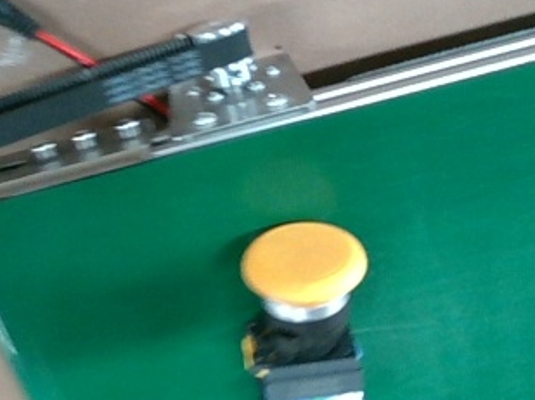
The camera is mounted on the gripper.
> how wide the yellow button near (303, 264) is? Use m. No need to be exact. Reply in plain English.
The yellow button near (303, 264) is approximately 0.03 meters in width.
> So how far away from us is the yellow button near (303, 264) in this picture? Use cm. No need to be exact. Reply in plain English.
The yellow button near (303, 264) is at a depth of 22 centimeters.
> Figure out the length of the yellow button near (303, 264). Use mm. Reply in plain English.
Measured end to end, the yellow button near (303, 264) is approximately 42 millimeters.
